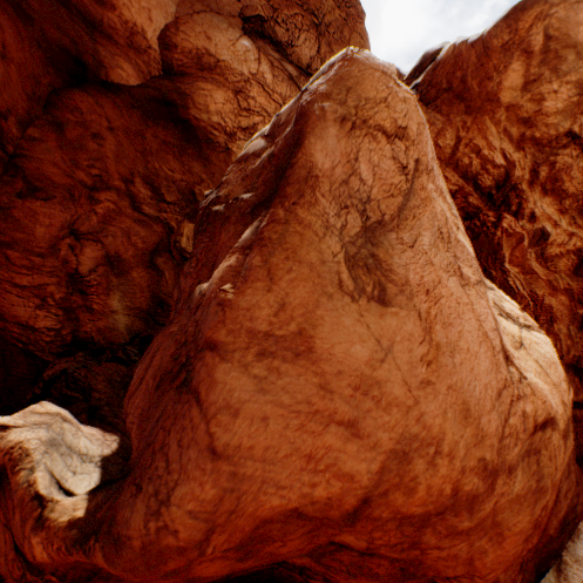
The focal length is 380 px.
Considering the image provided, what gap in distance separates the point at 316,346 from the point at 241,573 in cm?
509

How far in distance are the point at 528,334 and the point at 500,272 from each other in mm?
11140

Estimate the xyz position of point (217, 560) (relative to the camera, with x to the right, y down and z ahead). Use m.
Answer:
(-0.83, 3.06, 4.22)

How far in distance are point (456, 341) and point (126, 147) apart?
1270 centimetres

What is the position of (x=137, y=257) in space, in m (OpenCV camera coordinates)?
(-5.34, -1.17, 13.46)

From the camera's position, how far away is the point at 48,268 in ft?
41.4

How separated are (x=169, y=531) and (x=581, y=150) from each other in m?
17.7

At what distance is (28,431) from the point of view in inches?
218

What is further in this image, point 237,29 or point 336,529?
point 237,29

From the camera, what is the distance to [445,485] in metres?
4.48

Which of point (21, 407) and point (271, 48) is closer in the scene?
point (21, 407)

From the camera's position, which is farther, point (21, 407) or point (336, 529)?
point (21, 407)

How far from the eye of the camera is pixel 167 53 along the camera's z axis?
1469cm

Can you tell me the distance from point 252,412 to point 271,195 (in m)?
3.11

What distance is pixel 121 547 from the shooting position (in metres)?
3.59

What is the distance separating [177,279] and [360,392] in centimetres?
1149

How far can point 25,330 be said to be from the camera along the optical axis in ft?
41.4

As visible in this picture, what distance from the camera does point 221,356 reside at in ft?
12.8

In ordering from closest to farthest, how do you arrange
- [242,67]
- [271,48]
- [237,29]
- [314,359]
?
[314,359], [242,67], [237,29], [271,48]

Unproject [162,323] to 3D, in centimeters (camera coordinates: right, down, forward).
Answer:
(-483, 121, 1436)

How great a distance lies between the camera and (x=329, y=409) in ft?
13.2

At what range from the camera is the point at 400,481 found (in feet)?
14.0

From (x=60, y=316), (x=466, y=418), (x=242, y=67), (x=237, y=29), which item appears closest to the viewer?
(x=466, y=418)
